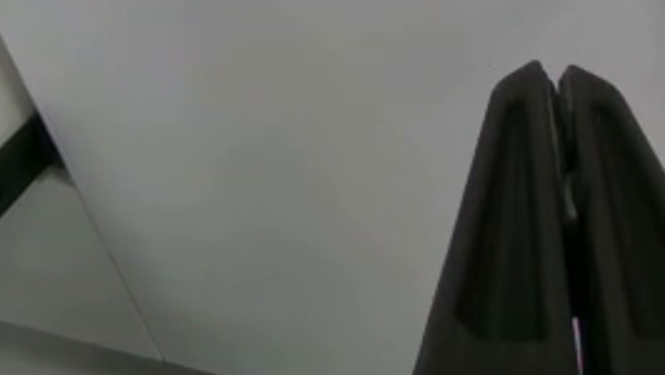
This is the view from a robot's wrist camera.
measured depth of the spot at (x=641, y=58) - 0.334 m
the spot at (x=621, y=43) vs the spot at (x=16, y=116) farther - the spot at (x=16, y=116)
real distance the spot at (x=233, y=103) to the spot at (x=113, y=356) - 0.433 m
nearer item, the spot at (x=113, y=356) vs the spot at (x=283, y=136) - the spot at (x=283, y=136)
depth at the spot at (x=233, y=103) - 0.461 m
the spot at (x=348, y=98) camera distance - 0.422 m
